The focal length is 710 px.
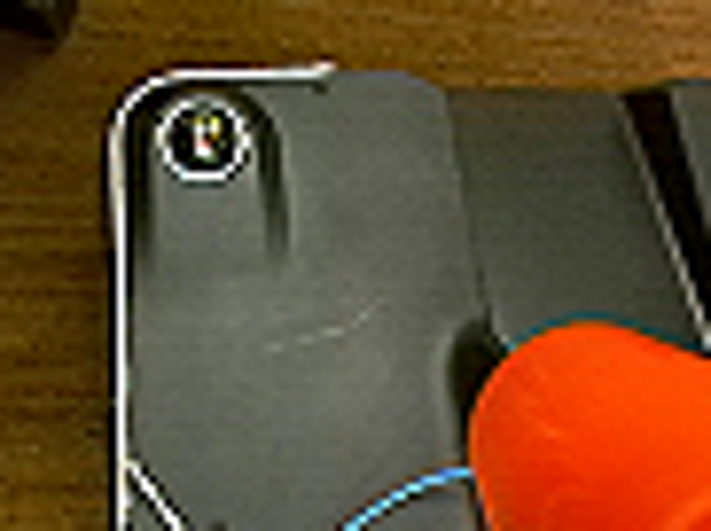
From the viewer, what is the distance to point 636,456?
0.416 ft

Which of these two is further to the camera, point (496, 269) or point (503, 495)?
point (496, 269)

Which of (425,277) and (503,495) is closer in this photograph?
(503,495)

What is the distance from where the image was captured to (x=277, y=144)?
473 millimetres

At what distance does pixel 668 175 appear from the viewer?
0.557 metres

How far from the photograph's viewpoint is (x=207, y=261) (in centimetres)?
44.2

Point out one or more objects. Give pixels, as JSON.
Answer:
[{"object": "thin blue cable", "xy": [355, 519]}]

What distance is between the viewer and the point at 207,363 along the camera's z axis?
424 mm

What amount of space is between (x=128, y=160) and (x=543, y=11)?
0.497 metres

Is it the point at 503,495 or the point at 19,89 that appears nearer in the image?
the point at 503,495

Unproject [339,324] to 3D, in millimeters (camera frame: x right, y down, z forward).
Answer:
(-9, 37, 443)

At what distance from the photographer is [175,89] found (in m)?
0.470

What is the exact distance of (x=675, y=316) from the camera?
1.727 ft

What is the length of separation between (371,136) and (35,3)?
438 mm

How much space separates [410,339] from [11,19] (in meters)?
0.568

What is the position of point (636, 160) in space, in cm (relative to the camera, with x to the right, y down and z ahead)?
(23.5, -8.8, 57.9)

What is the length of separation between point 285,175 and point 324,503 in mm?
207

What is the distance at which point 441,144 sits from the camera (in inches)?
19.55
